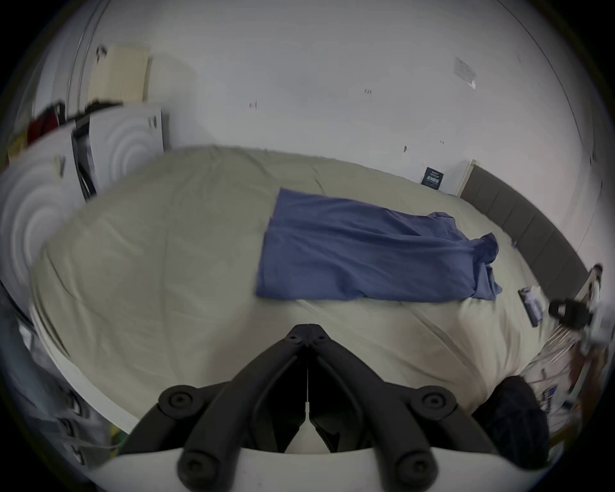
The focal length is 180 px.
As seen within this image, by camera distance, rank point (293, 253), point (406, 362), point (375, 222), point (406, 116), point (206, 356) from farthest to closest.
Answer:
1. point (406, 116)
2. point (375, 222)
3. point (293, 253)
4. point (406, 362)
5. point (206, 356)

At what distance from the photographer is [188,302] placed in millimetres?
185

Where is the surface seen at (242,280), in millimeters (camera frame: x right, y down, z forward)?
(-86, 45, 227)

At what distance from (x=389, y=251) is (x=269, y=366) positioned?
0.316 metres

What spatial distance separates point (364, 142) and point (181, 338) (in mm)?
1203

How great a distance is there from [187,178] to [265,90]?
0.790m

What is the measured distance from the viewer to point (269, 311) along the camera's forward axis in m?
0.204

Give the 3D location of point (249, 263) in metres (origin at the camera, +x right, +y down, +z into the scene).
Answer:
(-0.084, 0.023, 0.252)

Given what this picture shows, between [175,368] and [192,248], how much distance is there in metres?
0.177

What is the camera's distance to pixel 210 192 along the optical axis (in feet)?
1.223

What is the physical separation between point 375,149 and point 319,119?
1.291ft

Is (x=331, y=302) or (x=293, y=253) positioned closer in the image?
(x=331, y=302)

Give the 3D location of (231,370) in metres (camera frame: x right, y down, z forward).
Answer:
(-0.076, 0.123, 0.143)

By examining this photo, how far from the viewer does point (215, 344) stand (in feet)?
0.522

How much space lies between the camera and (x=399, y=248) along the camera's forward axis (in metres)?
0.338

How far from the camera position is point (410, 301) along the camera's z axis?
0.250 meters

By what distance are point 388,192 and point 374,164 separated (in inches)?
22.19

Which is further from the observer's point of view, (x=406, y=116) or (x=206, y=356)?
(x=406, y=116)

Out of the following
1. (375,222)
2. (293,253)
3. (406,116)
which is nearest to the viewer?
(293,253)

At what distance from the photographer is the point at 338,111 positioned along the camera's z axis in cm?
85.3

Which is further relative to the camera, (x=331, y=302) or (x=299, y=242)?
(x=299, y=242)

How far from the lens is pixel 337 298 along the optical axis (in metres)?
0.234

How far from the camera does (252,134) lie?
935 millimetres
